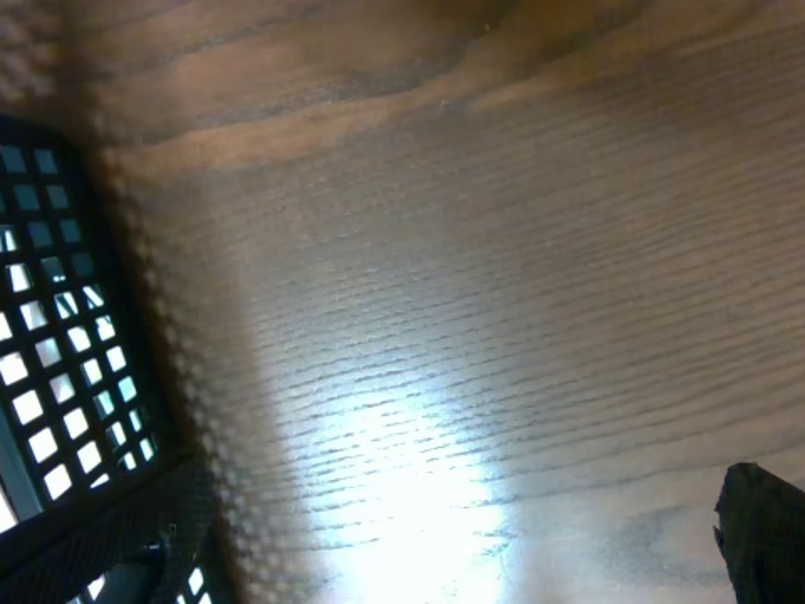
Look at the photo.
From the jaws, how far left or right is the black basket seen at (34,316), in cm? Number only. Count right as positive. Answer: -13.1
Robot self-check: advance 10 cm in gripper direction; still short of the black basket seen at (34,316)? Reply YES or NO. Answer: NO
